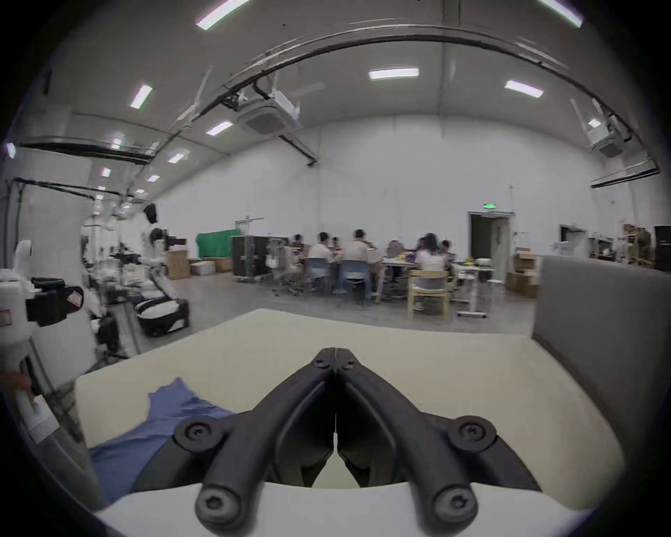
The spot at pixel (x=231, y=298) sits 11.8 feet from the camera.
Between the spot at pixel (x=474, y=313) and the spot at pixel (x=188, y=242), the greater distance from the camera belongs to the spot at pixel (x=188, y=242).
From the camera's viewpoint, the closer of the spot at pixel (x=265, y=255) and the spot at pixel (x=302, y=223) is the spot at pixel (x=265, y=255).
